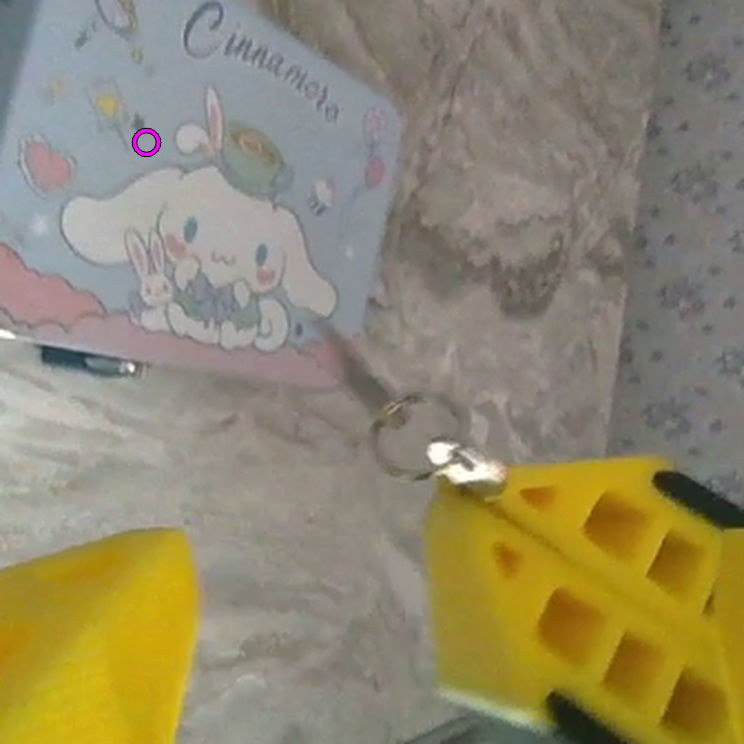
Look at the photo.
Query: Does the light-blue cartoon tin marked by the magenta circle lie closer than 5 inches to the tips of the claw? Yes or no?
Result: No.
